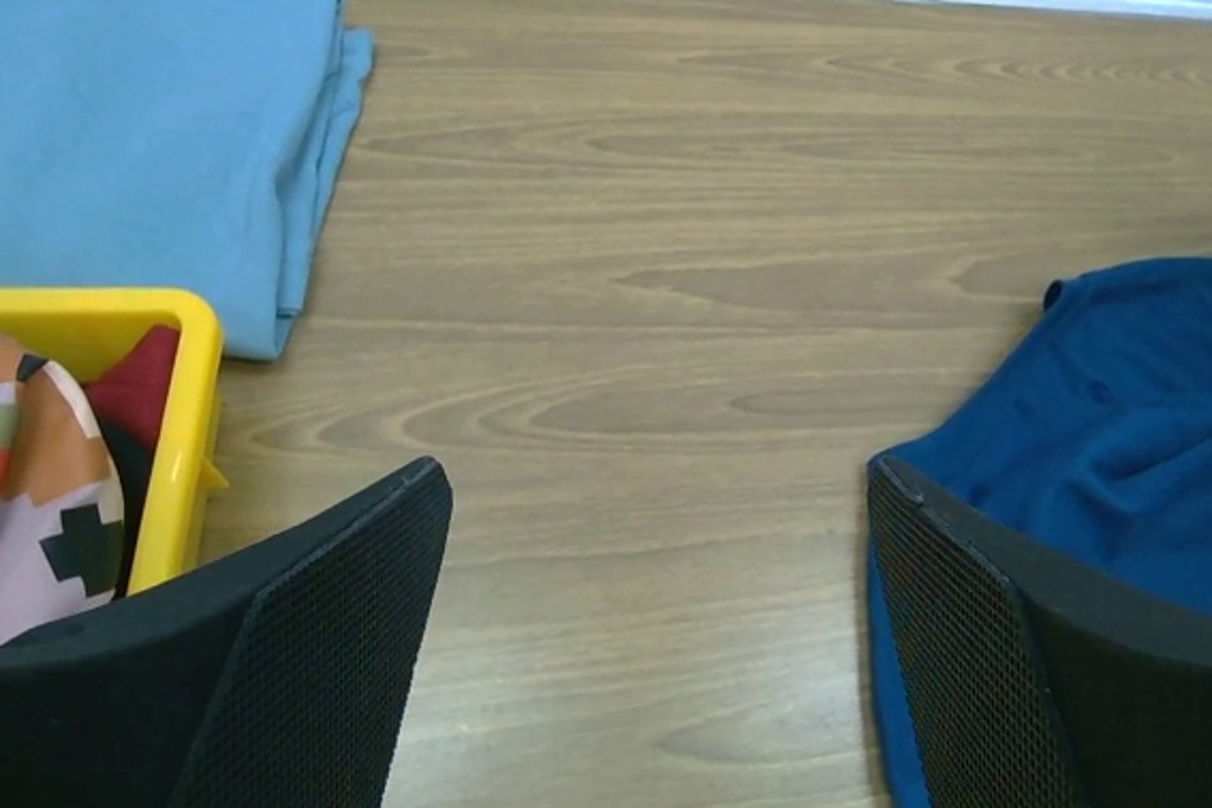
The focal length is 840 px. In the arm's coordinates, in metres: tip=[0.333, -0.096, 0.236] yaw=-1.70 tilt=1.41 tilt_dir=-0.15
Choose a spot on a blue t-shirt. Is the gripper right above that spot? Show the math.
Blue t-shirt: at (1185, 454)
Going straight down, the gripper lands at: (579, 695)
Offset right in the image ≈ 0.307 m
Offset up in the image ≈ 0.127 m
Image right, in the arm's axes = (cos(yaw), sin(yaw)) = (cos(-1.70), sin(-1.70)) = (-0.129, -0.992)
Image up, in the arm's axes = (-sin(yaw), cos(yaw)) = (0.992, -0.129)
Move = offset right × image right + offset up × image up = 0.307 × (-0.129, -0.992) + 0.127 × (0.992, -0.129) = (0.086, -0.321) m
Goal = tip + move = (0.333, -0.096) + (0.086, -0.321) = (0.419, -0.417) m
Length of the move = √(0.086² + (-0.321)²) = 0.332 m
Lined up (within 0.02 m)? 0.332 ≥ 0.02, so no
